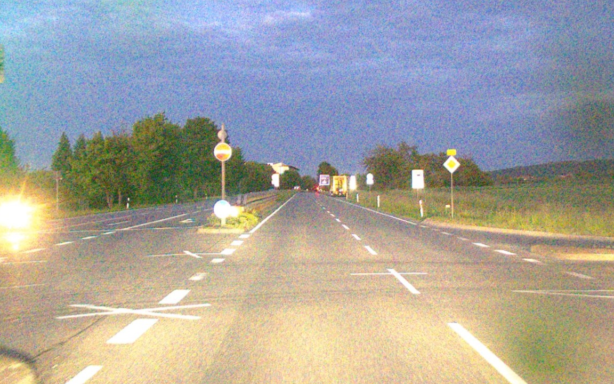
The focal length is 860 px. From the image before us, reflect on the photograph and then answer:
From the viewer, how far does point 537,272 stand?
16.9 meters

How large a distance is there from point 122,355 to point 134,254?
12.6 meters

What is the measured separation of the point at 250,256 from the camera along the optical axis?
768 inches

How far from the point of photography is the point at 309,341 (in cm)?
892

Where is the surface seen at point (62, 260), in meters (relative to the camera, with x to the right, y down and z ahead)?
(-5.41, 1.43, 19.10)

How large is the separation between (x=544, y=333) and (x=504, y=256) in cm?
1149

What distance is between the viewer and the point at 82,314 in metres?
10.5

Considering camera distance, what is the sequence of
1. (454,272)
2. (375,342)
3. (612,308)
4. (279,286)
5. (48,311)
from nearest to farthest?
1. (375,342)
2. (48,311)
3. (612,308)
4. (279,286)
5. (454,272)

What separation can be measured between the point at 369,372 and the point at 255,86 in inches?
932

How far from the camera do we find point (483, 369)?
24.5ft

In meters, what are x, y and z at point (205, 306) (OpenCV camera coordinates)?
(-1.32, 1.42, 11.22)

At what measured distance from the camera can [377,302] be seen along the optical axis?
11.8 meters

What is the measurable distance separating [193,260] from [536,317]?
9406 millimetres

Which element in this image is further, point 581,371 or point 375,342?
point 375,342

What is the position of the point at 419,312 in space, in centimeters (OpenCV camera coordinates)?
(142, 146, 1094)

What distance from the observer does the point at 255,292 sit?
12.9m

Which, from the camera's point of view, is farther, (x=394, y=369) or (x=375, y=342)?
(x=375, y=342)

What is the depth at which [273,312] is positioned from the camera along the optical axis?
10.9 m

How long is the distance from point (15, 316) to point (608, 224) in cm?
2479

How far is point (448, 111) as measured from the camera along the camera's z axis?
41.3 m

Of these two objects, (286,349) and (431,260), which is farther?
(431,260)

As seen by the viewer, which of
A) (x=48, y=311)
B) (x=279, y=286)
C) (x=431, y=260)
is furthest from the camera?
(x=431, y=260)

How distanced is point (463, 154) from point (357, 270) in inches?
1018
